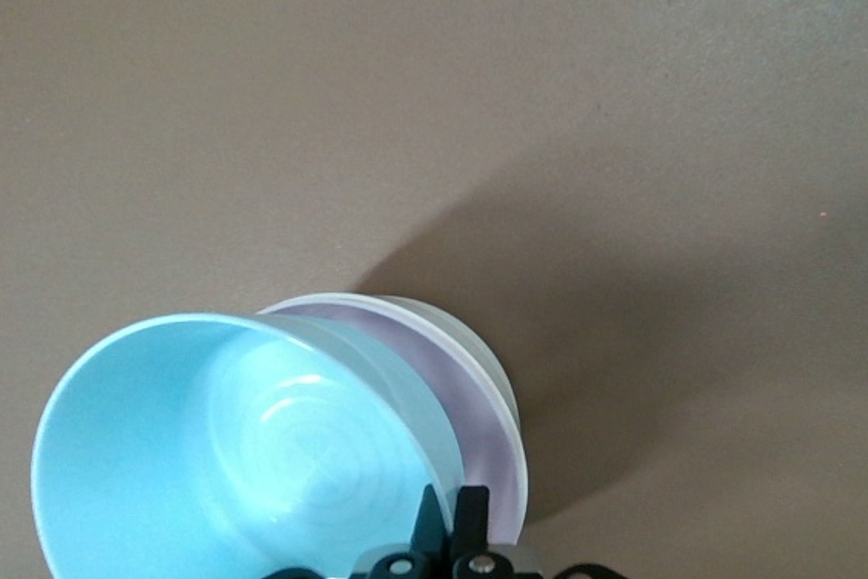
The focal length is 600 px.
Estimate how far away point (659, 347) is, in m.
0.212
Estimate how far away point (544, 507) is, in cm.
23.4
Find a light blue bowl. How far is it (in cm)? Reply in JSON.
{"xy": [217, 451], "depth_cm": 19.5}
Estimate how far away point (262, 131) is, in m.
0.225
